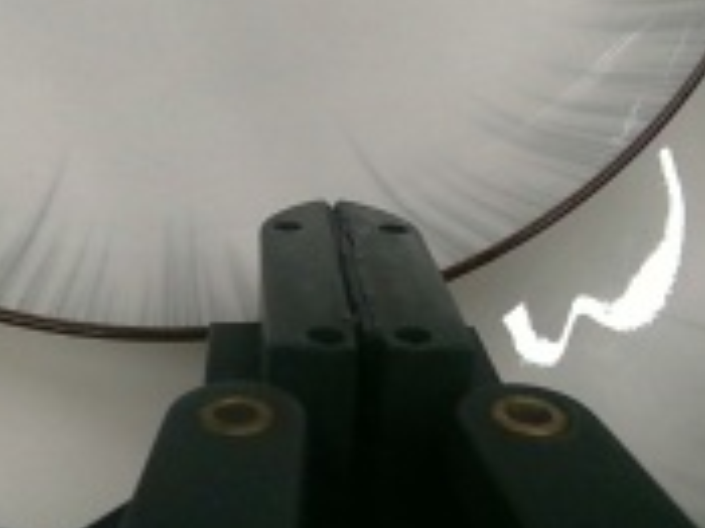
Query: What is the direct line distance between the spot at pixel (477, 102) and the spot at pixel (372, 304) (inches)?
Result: 3.4 in
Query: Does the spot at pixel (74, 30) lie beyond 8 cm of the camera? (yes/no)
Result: yes
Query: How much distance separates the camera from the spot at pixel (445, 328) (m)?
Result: 0.080 m
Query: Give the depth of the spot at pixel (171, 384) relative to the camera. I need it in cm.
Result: 13.4 cm
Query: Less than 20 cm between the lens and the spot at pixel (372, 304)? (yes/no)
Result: yes
